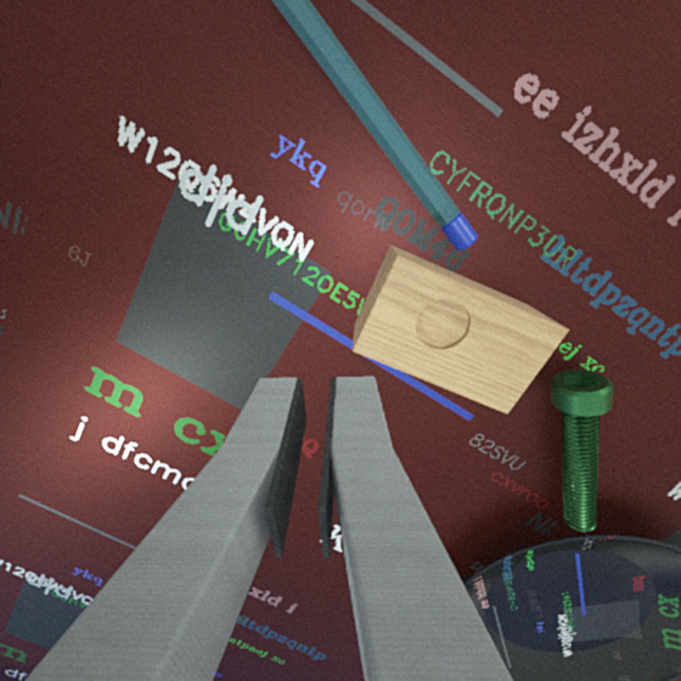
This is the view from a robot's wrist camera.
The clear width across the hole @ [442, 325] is 21 millimeters.
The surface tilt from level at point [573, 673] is 23 degrees.
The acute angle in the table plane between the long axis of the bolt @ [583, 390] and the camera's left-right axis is 76 degrees.
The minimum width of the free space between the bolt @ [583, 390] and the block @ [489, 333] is 28 millimeters.
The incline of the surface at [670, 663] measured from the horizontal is 34 degrees.
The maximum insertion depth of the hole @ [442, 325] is 3 millimeters.
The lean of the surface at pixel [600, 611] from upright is 90 degrees.
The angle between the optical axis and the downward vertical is 22 degrees.
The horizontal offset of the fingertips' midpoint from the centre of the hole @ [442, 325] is 43 millimeters.
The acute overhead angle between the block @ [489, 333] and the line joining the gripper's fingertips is 24 degrees.
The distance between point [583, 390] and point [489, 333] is 64 millimeters.
